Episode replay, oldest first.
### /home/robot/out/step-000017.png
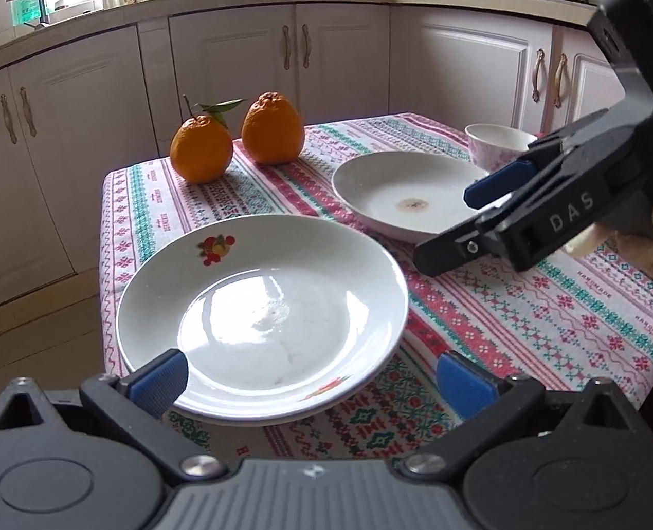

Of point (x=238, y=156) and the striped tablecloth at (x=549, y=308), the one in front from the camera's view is the striped tablecloth at (x=549, y=308).
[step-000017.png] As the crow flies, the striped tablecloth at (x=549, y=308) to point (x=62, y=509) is 0.313 metres.
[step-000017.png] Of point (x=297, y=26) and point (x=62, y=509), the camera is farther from point (x=297, y=26).
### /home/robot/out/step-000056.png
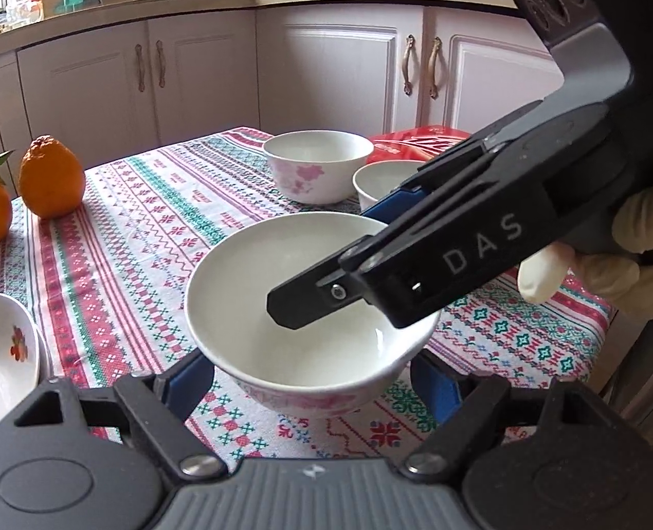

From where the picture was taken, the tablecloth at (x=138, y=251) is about 0.303 metres away.
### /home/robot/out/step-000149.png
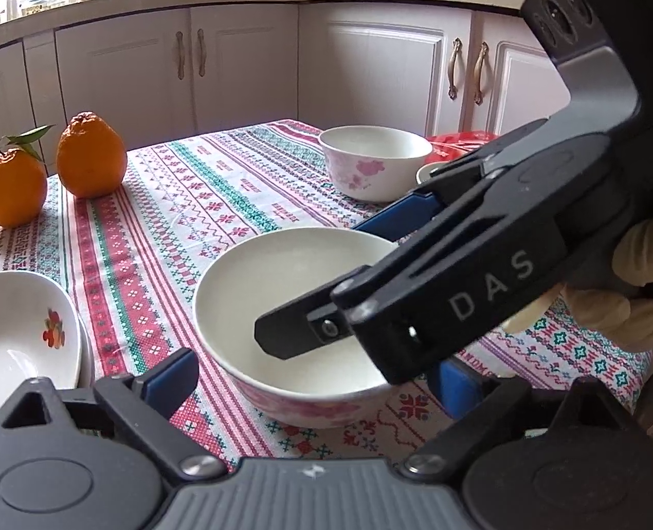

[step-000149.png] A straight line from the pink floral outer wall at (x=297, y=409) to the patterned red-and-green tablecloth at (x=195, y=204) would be 0.274 metres long.
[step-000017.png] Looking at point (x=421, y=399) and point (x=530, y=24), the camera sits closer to point (x=421, y=399).
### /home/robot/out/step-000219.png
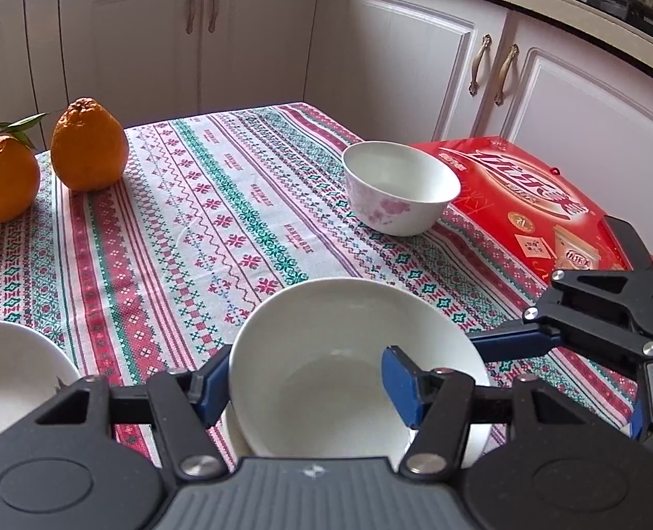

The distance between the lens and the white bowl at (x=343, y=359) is 0.179 metres.
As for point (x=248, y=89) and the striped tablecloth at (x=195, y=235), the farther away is point (x=248, y=89).
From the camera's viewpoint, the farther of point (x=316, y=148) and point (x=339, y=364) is point (x=316, y=148).
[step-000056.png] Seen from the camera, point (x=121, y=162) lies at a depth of 0.486 metres.
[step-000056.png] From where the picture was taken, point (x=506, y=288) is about 0.273 metres away.
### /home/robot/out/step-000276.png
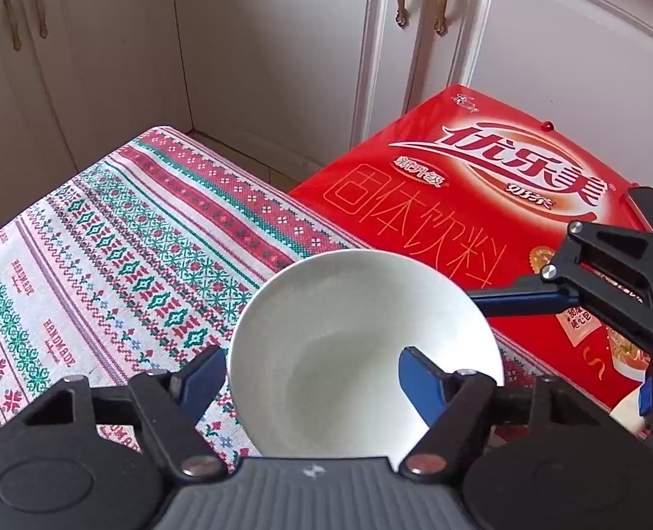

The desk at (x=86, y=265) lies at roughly 0.221 metres from the camera.
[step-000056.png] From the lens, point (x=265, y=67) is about 1.129 metres away.
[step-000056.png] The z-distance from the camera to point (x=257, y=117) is 1.254 metres.
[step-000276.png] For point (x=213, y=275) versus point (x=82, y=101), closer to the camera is point (x=213, y=275).
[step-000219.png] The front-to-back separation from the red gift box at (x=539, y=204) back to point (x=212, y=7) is 0.342 metres.
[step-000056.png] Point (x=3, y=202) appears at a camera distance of 0.300 metres.
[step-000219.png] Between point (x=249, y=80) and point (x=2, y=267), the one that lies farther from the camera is point (x=249, y=80).
